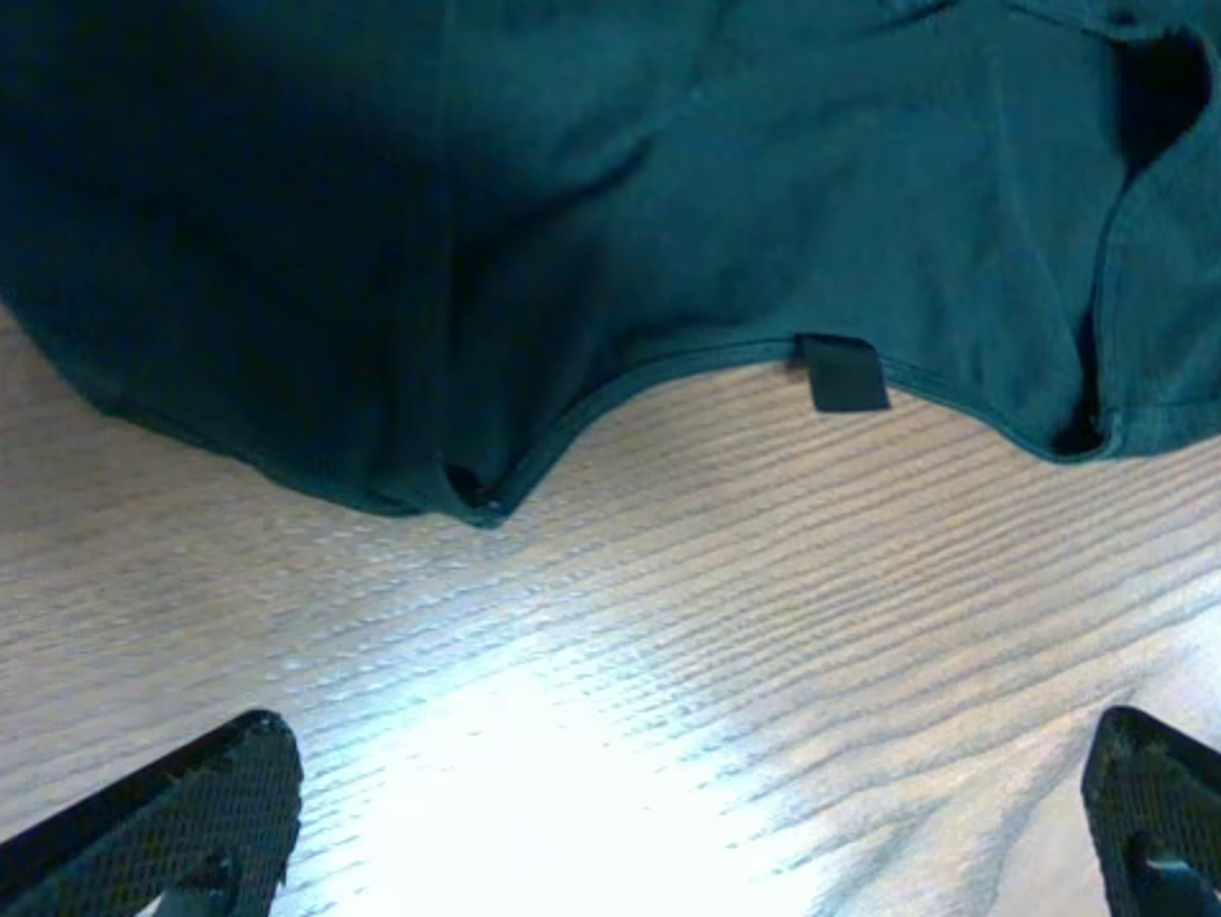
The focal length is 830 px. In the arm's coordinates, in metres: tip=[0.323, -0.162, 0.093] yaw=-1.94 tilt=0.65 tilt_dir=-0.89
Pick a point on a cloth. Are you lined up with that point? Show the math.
Cloth: at (361, 226)
Where the gripper would land, going straight down: (517, 646)
Offset right in the image: about -0.037 m
Offset up in the image: about 0.094 m
Image right, in the arm's axes = (cos(yaw), sin(yaw)) = (cos(-1.94), sin(-1.94)) = (-0.361, -0.933)
Image up, in the arm's axes = (-sin(yaw), cos(yaw)) = (0.933, -0.361)
Move = offset right * image right + offset up * image up = -0.037 * (-0.361, -0.933) + 0.094 * (0.933, -0.361) = (0.101, 0.001) m
New position = tip + move = (0.323, -0.162) + (0.101, 0.001) = (0.424, -0.161) m
Distance to move = sqrt(0.101^2 + 0.001^2) = 0.101 m
Lined up (within 0.02 m)? 0.101 >= 0.02, so no
